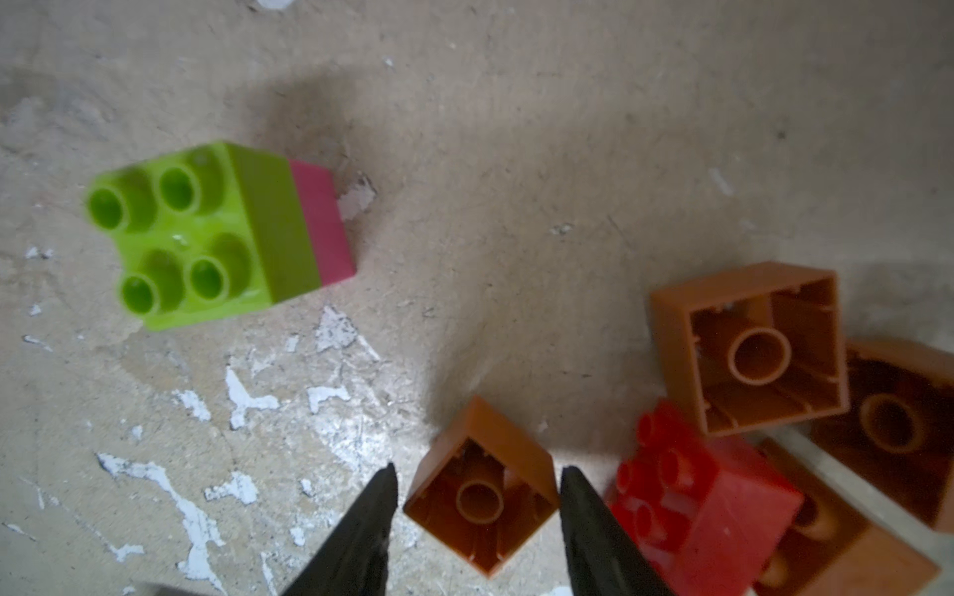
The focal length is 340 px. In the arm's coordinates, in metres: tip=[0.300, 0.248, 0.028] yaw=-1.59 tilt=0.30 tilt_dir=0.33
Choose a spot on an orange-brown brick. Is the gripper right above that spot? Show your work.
Orange-brown brick: at (480, 495)
Spot straight below the gripper: (477, 487)
Offset right in the image: about 0.001 m
Offset up in the image: about -0.003 m
Image right, in the arm's axes = (cos(yaw), sin(yaw)) = (cos(-1.59), sin(-1.59)) = (-0.019, -1.000)
Image up, in the arm's axes = (-sin(yaw), cos(yaw)) = (1.000, -0.019)
Move = offset right * image right + offset up * image up = 0.001 * (-0.019, -1.000) + (-0.003) * (1.000, -0.019) = (-0.003, -0.001) m
Goal = tip + move = (0.300, 0.248) + (-0.003, -0.001) = (0.297, 0.247) m
Distance to move = sqrt((-0.003)^2 + (-0.001)^2) = 0.003 m
Lined up (within 0.02 m)? 0.003 < 0.02, so yes
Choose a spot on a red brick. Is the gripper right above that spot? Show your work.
Red brick: at (702, 499)
Spot straight below the gripper: (477, 487)
Offset right in the image: about 0.053 m
Offset up in the image: about 0.010 m, ignoring height (the point only appears below the landing spot because of the viewpoint)
Image right, in the arm's axes = (cos(yaw), sin(yaw)) = (cos(-1.59), sin(-1.59)) = (-0.019, -1.000)
Image up, in the arm's axes = (-sin(yaw), cos(yaw)) = (1.000, -0.019)
Move = offset right * image right + offset up * image up = 0.053 * (-0.019, -1.000) + 0.010 * (1.000, -0.019) = (0.009, -0.053) m
Goal = tip + move = (0.300, 0.248) + (0.009, -0.053) = (0.309, 0.195) m
Distance to move = sqrt(0.009^2 + (-0.053)^2) = 0.054 m
Lined up (within 0.02 m)? 0.054 >= 0.02, so no
